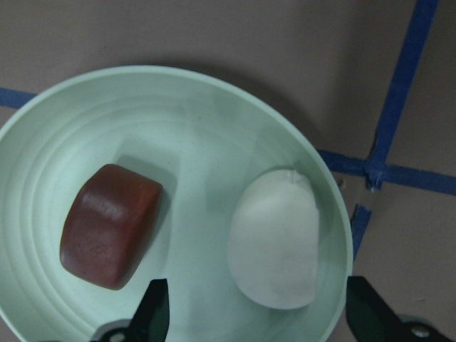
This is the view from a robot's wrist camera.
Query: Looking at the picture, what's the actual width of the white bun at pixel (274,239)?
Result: 4.3 centimeters
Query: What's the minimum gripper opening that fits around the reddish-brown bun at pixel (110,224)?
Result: 4.1 centimeters
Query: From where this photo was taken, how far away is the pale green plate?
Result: 16.8 centimeters
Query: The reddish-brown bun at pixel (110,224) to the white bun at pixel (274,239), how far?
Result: 7.7 centimeters
